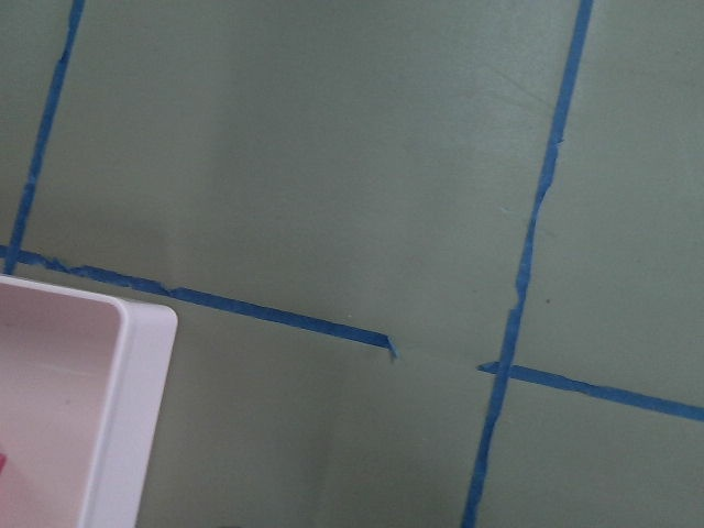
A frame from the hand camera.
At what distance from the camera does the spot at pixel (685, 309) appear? The camera is 380 mm from the spot at pixel (685, 309).
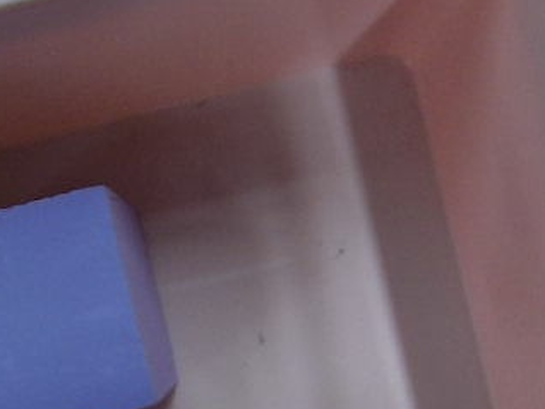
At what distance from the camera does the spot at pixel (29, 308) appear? The camera is 206 mm from the spot at pixel (29, 308).
